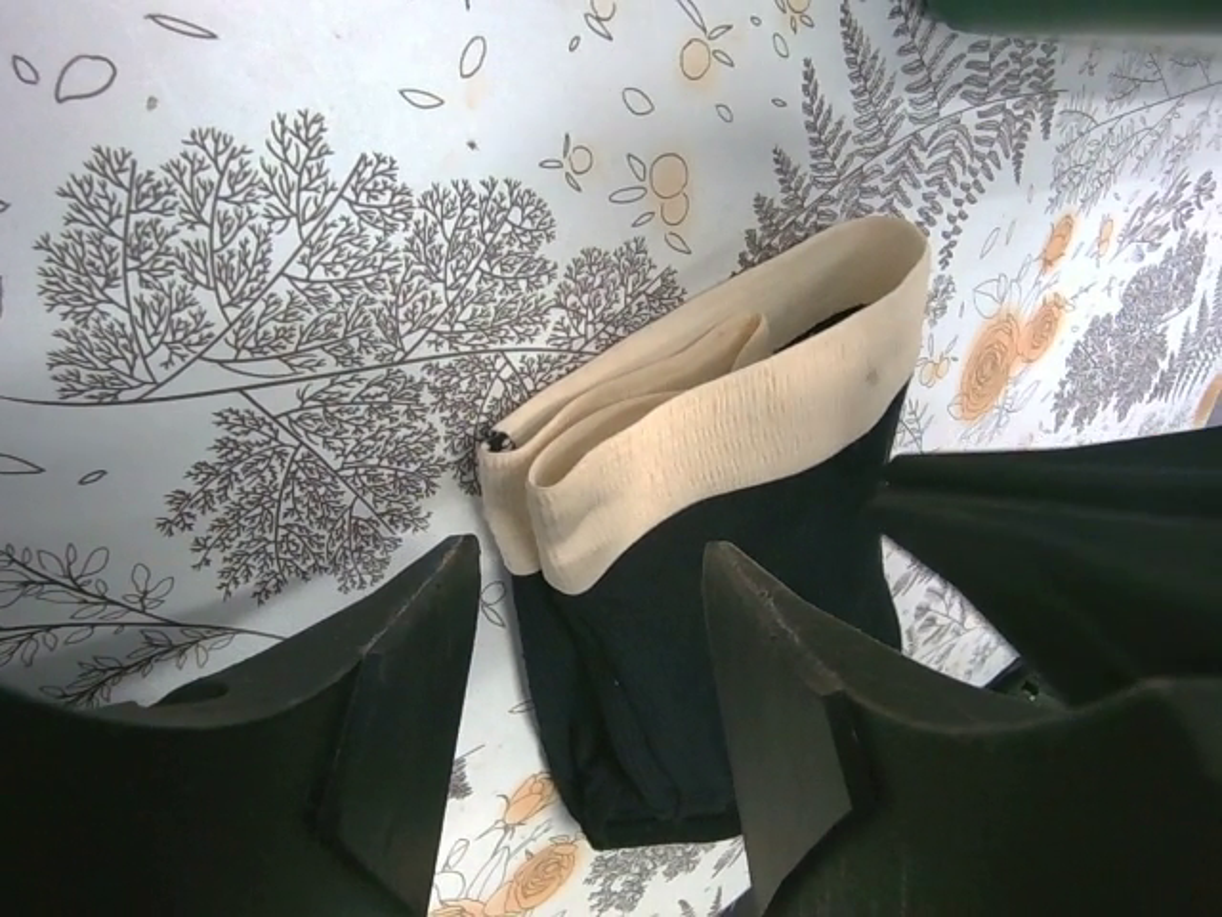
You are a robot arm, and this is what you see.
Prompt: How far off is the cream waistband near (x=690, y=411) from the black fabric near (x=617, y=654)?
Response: about 3 inches

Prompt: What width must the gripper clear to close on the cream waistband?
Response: about 2 inches

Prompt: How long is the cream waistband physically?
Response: about 5 inches

